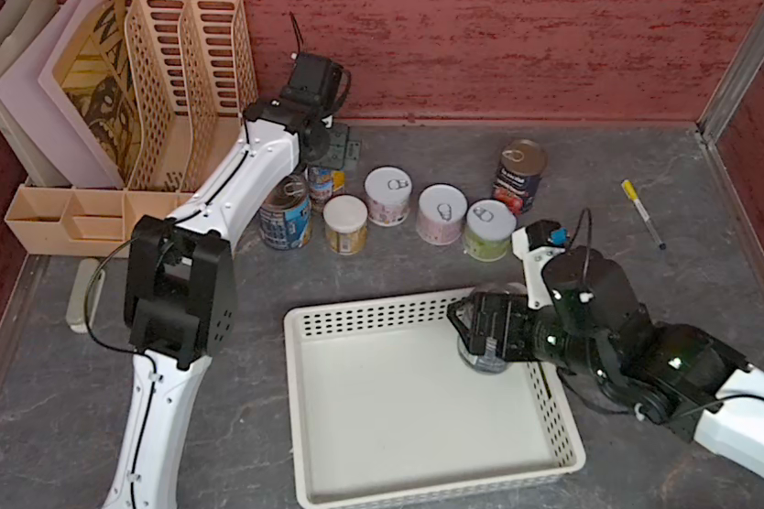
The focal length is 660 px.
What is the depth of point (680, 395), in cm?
51.7
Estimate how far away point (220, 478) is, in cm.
83.9
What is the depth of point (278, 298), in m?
0.999
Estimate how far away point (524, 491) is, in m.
0.825
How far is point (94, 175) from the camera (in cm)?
99.3
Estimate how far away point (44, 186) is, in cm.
101.6
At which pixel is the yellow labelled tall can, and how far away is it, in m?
(328, 179), 1.041 m
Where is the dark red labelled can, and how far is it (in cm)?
(523, 159), 103.9 cm
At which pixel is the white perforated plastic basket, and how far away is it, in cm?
(387, 407), 90.1 cm
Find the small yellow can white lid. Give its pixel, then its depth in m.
(345, 216), 1.013 m
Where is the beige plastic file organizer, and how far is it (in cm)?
(198, 53), 110.1 cm
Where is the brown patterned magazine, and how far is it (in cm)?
(94, 71), 98.4 cm
